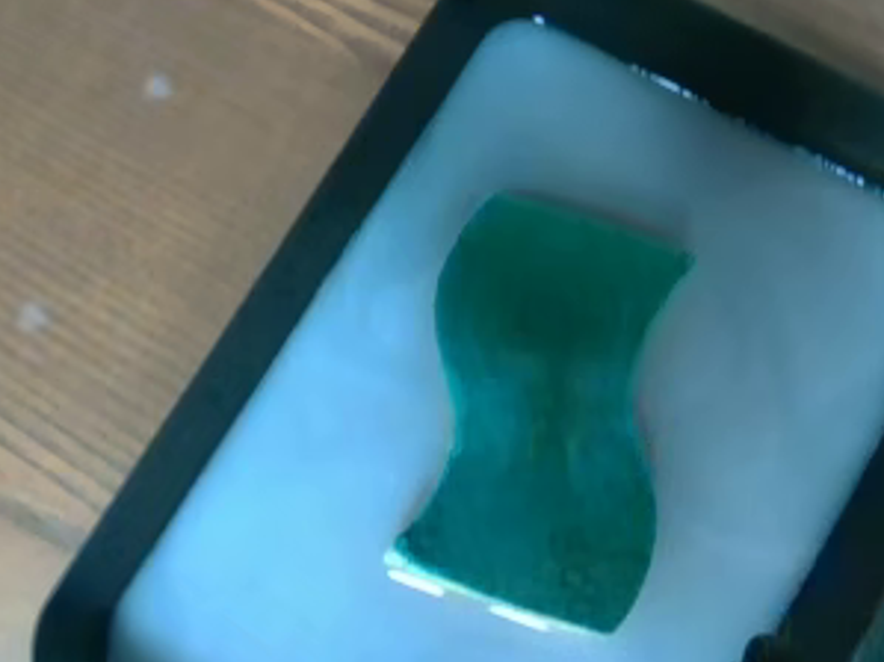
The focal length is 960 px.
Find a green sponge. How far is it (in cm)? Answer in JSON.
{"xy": [530, 533], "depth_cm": 26.2}
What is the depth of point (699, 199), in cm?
30.3
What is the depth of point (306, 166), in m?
0.324
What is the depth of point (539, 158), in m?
0.312
